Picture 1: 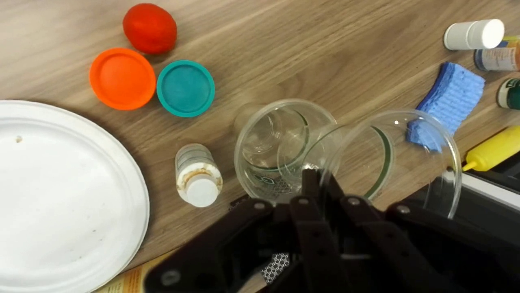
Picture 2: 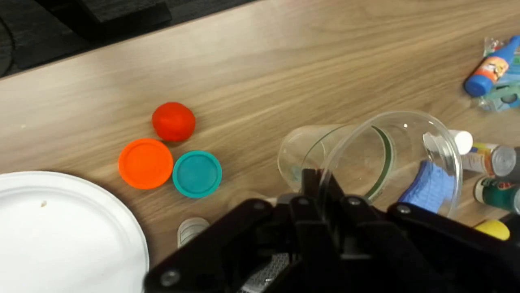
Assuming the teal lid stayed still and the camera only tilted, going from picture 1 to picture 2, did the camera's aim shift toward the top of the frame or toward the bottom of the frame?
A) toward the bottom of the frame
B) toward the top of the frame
B)

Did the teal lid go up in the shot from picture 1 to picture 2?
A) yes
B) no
B)

